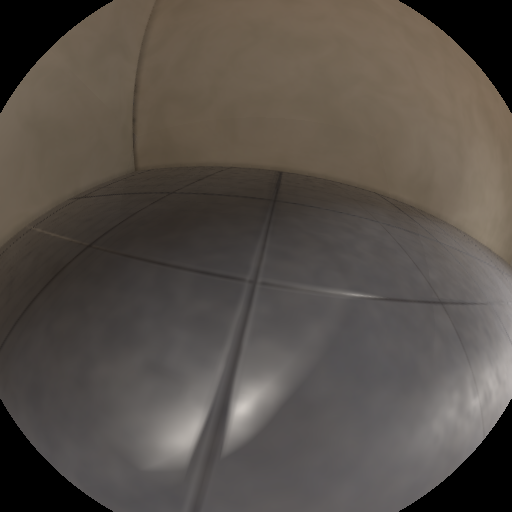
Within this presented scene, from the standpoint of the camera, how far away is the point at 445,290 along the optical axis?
21.8cm

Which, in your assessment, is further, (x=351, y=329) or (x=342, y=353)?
(x=351, y=329)

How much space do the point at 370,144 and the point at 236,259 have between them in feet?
4.265

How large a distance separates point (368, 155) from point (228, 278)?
1316 mm

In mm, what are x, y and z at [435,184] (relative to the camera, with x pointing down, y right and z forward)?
(-610, 1531, 850)

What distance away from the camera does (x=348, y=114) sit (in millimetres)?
798

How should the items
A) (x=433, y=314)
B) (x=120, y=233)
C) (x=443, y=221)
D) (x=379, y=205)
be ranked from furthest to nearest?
1. (x=443, y=221)
2. (x=379, y=205)
3. (x=120, y=233)
4. (x=433, y=314)

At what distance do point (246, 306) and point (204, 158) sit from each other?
129.8cm

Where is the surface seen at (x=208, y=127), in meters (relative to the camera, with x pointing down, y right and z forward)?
(-0.927, -0.343, 1.007)

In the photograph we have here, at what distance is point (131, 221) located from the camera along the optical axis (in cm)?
35.2

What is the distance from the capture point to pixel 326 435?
0.259 feet

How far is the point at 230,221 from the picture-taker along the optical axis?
368 millimetres

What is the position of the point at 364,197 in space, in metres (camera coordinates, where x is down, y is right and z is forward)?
(-0.314, 0.583, 0.789)

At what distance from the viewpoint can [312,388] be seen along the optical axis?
11.7 cm

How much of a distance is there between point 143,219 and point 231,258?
0.894 feet

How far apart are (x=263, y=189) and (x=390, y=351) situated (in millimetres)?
614

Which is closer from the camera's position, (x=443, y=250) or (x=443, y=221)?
(x=443, y=250)

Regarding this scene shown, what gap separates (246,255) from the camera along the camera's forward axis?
0.271m

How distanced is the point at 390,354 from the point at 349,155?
126.2cm

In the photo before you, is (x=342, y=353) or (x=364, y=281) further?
(x=364, y=281)

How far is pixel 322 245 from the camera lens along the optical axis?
1.034 ft

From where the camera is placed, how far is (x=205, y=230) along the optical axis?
0.329 m

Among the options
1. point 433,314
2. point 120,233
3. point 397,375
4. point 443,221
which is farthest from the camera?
point 443,221
